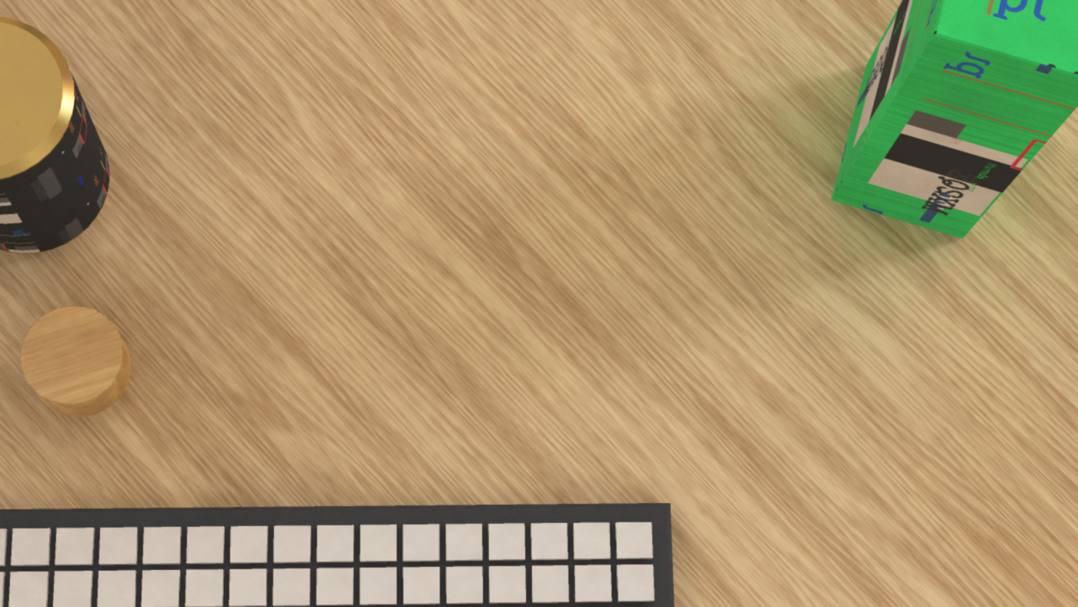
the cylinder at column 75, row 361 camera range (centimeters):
89
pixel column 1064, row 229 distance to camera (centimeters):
96
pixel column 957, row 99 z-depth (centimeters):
82
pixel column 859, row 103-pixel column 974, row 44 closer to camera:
pixel column 974, row 44
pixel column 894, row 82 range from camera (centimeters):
85
